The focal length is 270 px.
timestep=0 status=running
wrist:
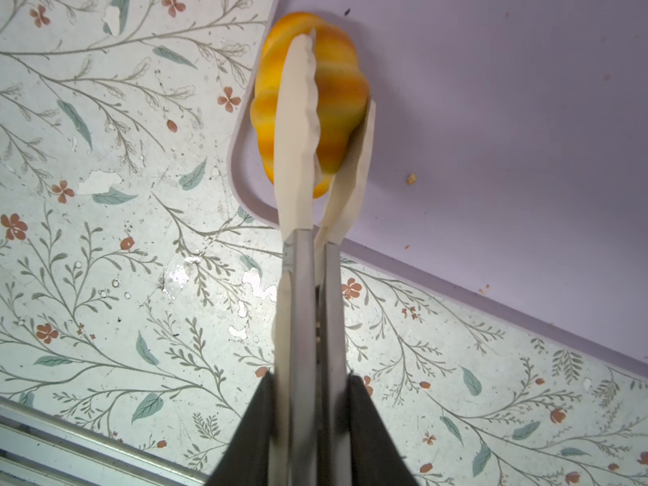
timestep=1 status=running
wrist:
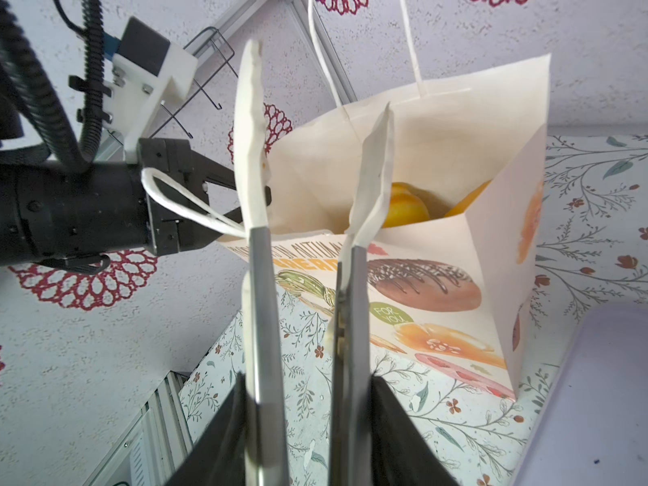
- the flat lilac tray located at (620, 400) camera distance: 25.0cm
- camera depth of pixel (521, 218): 14.8cm
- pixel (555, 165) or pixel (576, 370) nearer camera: pixel (576, 370)
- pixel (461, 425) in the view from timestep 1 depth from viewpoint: 29.7cm
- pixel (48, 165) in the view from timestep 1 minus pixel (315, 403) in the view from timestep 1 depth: -24.5cm
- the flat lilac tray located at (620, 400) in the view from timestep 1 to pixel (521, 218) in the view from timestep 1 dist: 22.9cm
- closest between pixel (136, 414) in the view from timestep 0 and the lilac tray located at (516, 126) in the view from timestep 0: the lilac tray located at (516, 126) in the view from timestep 0
